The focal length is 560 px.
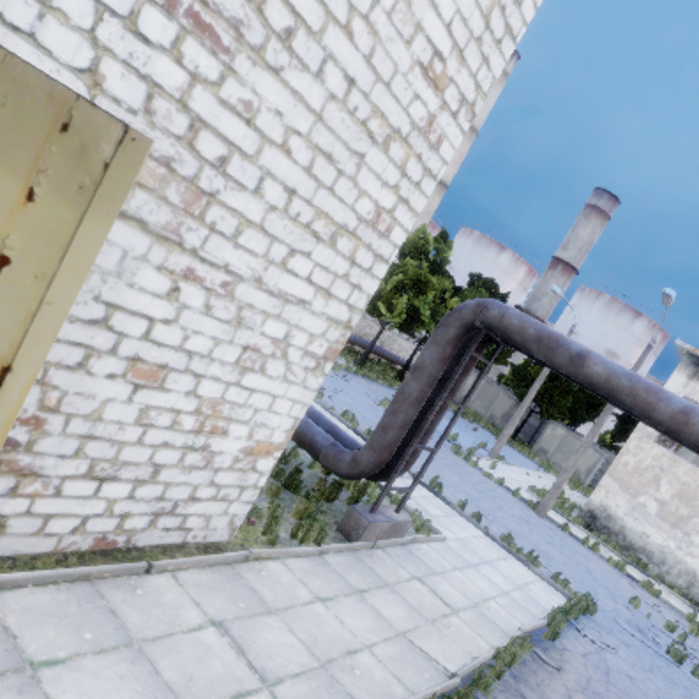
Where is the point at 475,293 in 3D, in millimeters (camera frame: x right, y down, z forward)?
(9212, -3794, 40250)

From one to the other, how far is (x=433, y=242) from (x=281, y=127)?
30131mm

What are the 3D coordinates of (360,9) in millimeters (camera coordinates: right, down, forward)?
(185, -3277, 6103)

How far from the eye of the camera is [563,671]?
31.8 feet

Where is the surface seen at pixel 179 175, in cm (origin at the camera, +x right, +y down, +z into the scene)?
(-146, -151, 564)

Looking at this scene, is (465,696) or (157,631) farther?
(465,696)

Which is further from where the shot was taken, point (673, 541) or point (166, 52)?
point (673, 541)

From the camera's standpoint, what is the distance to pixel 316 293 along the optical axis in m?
7.43

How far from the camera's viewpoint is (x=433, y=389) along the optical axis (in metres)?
11.6

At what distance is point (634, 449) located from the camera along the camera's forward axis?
25.1 meters

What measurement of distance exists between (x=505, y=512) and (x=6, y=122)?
778 inches

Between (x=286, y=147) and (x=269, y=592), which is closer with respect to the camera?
(x=286, y=147)

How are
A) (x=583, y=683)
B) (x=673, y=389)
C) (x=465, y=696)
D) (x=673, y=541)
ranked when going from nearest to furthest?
(x=465, y=696) < (x=583, y=683) < (x=673, y=541) < (x=673, y=389)

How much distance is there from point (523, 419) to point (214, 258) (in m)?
49.6

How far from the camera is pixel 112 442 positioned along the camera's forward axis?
641 centimetres

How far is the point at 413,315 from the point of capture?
3585cm

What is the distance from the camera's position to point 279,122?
6.06 meters

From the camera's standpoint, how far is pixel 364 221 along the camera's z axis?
7419 millimetres

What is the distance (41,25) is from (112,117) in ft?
6.68

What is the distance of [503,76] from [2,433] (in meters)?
66.0

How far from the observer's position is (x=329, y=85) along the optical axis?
624 cm

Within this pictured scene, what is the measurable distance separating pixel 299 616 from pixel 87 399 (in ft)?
12.8

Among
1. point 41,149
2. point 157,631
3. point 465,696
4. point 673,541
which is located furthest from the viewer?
point 673,541
